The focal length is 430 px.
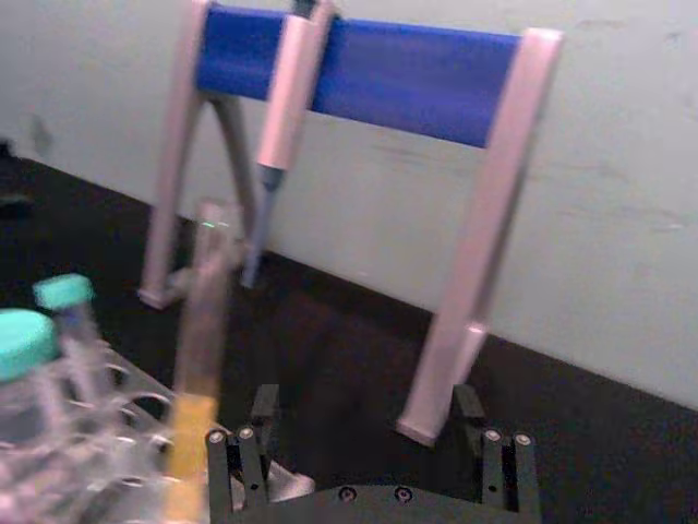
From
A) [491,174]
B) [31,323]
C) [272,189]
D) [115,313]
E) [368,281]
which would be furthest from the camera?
[368,281]

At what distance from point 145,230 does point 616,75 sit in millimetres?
540

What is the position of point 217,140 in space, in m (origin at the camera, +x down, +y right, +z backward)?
(-0.156, -0.165, -0.548)

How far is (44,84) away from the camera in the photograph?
2.214ft

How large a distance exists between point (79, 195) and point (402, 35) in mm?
569

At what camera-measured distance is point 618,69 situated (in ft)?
1.061

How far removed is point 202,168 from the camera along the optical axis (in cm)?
57.7

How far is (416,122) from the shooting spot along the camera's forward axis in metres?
0.286

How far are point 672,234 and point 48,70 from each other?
2.732ft

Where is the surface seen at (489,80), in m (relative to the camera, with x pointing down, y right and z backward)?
(-0.111, 0.087, -0.261)

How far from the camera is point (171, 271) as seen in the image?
48.5 cm

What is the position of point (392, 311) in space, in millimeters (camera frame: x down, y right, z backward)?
(53, 49, -464)

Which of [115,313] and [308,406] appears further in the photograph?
[115,313]

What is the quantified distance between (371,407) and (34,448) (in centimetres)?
21.8

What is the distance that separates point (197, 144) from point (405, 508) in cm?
55.3

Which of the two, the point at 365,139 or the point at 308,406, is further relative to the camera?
the point at 365,139

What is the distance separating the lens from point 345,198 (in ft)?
1.580

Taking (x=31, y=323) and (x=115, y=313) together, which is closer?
(x=31, y=323)

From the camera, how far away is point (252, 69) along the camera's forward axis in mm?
341

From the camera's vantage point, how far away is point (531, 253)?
1.323 feet

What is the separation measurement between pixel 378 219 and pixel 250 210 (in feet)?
0.498

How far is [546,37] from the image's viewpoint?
0.244 m

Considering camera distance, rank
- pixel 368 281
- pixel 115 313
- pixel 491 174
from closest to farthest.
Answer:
pixel 491 174
pixel 115 313
pixel 368 281
